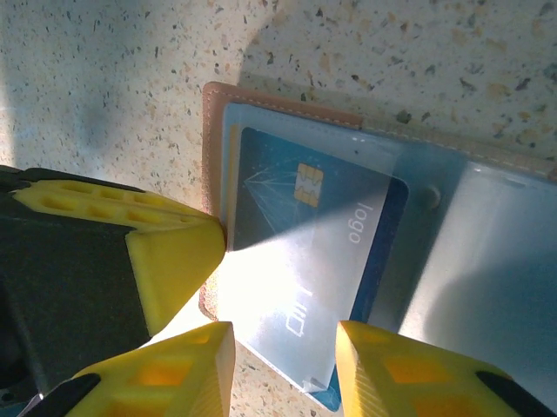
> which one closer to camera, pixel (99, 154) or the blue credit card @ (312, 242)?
the blue credit card @ (312, 242)
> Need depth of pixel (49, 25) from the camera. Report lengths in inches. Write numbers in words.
seven inches
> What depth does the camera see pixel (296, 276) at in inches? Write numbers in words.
four inches
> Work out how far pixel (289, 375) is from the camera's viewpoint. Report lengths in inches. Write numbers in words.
five inches
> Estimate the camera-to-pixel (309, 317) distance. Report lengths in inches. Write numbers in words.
four inches
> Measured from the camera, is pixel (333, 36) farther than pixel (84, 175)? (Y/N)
N
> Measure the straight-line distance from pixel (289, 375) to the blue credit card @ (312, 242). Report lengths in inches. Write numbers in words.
two inches
